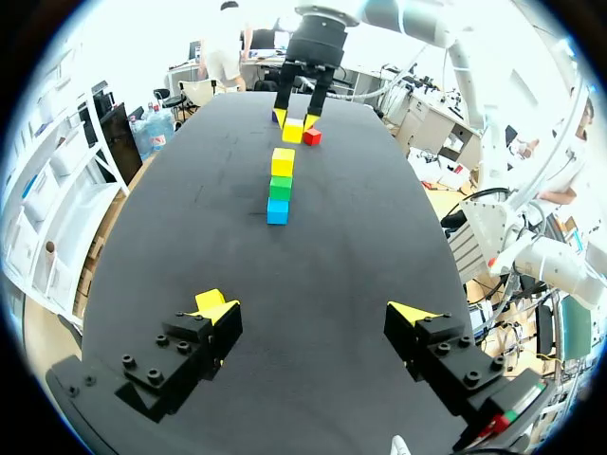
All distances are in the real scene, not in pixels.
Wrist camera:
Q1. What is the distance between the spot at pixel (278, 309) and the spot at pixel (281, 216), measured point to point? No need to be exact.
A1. 14 centimeters.

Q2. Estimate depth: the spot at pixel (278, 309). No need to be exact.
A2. 24 centimeters.

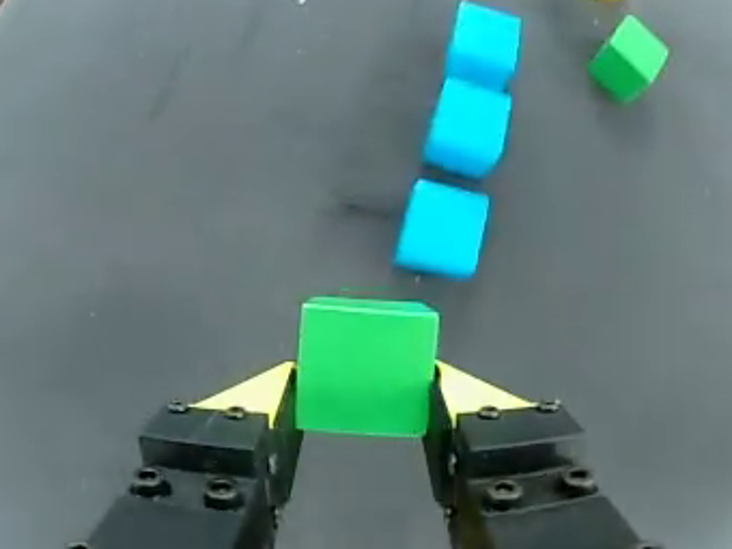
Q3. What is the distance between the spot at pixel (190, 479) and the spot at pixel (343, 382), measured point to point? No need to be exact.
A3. 4 centimeters.

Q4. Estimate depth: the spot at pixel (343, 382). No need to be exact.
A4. 10 centimeters.

